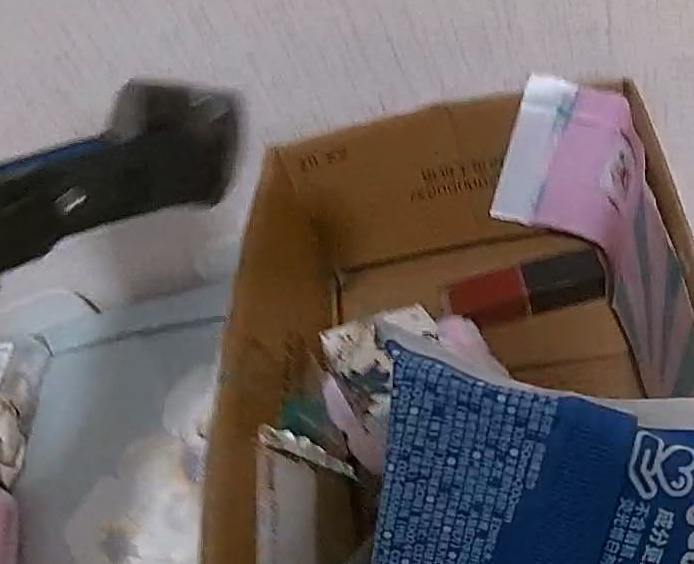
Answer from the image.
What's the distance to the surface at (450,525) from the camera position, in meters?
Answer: 0.098
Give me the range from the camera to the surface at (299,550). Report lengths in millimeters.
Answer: 206
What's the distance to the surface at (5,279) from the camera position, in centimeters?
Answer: 39.5
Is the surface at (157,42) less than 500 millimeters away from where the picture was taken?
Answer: yes
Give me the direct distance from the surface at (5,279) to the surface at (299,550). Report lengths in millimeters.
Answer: 315
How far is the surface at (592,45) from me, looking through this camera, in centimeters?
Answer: 24.0
